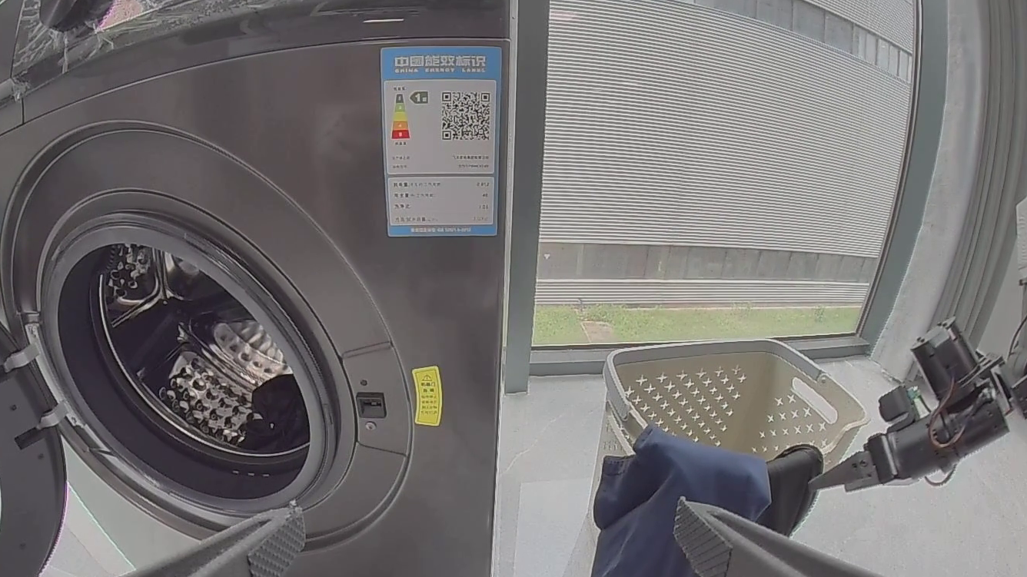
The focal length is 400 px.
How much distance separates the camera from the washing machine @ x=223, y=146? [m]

About 0.208 meters

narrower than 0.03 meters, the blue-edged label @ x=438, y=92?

No

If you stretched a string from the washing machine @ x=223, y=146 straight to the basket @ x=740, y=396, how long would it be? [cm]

About 82.9 centimeters

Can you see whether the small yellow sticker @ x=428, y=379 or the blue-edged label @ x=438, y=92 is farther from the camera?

The small yellow sticker

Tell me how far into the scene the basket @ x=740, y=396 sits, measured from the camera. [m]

About 0.660 meters

